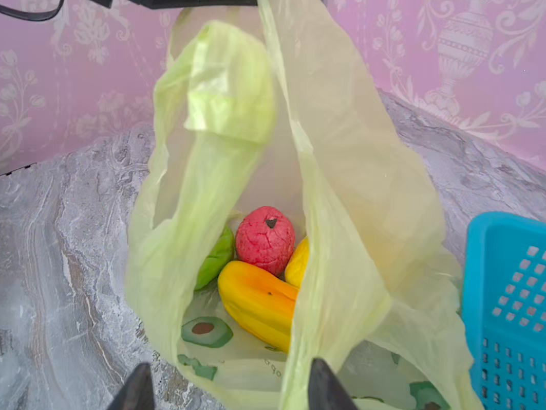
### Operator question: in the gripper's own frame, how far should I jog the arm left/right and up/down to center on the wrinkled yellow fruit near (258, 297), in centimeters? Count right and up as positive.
3.0, -14.6

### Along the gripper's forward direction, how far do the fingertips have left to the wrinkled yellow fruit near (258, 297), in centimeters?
17.9

